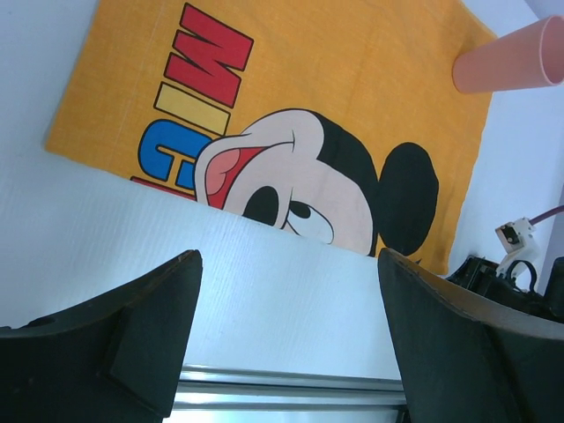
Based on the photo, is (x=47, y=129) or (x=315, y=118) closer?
(x=47, y=129)

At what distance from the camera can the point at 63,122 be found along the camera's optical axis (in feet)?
0.940

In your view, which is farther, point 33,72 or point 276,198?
point 276,198

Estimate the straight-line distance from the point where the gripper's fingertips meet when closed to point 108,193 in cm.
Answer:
23.1

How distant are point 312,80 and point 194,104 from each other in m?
0.146

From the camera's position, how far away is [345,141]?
43.6 cm

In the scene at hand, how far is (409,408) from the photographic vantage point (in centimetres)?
11.0

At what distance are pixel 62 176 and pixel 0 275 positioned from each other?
93 mm

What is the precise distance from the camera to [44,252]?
0.951ft

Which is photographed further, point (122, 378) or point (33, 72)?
point (33, 72)

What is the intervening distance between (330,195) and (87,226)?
0.268 m

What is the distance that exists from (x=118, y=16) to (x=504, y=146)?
63.9cm

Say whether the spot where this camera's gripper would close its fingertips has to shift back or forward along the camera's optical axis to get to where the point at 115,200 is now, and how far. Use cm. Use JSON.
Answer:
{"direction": "forward", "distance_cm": 16.4}

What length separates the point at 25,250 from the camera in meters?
0.283

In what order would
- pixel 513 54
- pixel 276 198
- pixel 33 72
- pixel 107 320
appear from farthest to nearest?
pixel 513 54 → pixel 276 198 → pixel 33 72 → pixel 107 320

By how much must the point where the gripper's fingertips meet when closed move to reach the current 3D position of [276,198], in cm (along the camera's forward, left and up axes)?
(24.6, 1.3, 3.4)

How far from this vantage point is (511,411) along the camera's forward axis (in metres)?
0.063

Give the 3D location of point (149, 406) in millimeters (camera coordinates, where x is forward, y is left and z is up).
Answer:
(94, 38, -54)

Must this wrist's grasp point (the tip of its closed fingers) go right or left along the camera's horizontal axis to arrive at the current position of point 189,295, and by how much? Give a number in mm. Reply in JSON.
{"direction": "left", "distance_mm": 38}

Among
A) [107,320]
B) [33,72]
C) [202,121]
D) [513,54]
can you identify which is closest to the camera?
[107,320]

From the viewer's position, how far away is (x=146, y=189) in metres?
0.325

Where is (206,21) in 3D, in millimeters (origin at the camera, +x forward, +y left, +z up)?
(337, 79, 188)

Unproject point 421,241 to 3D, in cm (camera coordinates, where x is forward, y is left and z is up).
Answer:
(53.1, -20.9, -4.6)

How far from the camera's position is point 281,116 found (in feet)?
1.275

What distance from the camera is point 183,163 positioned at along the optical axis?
0.340 metres

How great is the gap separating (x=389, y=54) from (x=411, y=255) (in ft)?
0.945

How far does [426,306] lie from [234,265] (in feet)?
0.990
